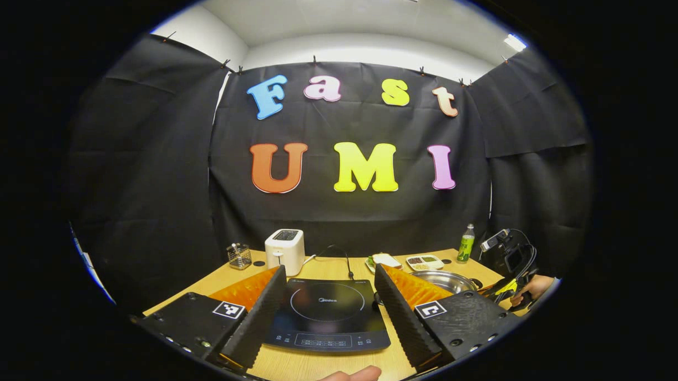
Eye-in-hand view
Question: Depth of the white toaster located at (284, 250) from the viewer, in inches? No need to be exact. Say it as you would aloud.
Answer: twenty-three inches

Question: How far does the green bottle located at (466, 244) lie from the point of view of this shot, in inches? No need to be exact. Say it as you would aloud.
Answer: twenty-three inches

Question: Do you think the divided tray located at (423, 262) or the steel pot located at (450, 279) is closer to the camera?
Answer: the steel pot

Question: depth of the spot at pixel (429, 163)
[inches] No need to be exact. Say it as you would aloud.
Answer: thirty-seven inches

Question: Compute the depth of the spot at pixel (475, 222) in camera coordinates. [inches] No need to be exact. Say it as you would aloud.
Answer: thirty-five inches

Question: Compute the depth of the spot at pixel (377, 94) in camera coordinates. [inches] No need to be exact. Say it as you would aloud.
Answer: thirty-eight inches

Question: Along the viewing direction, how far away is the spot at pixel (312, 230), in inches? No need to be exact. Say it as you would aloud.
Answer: thirty-five inches

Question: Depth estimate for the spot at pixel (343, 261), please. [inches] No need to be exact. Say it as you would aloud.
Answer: thirty-one inches

